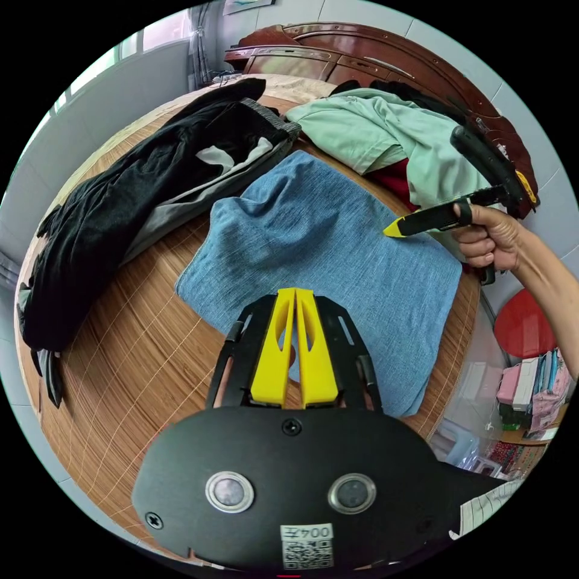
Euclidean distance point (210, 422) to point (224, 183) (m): 0.349
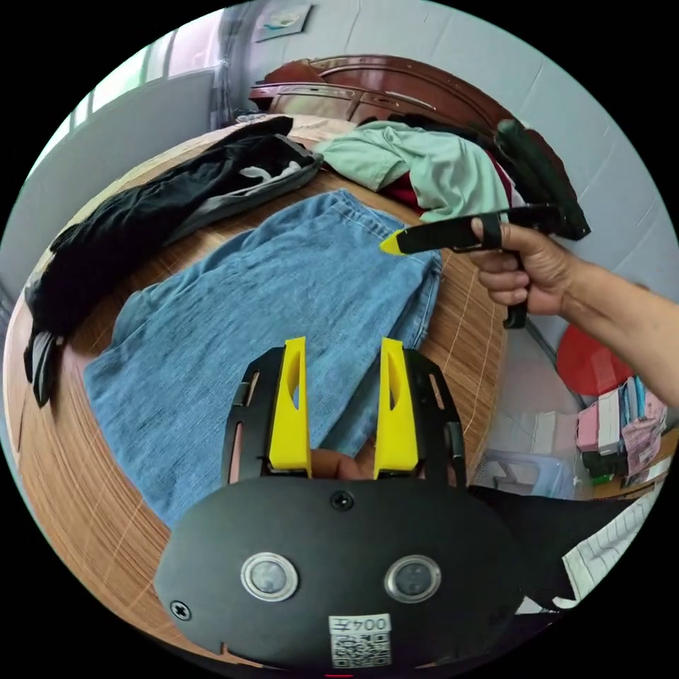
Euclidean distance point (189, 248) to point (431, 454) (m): 0.501
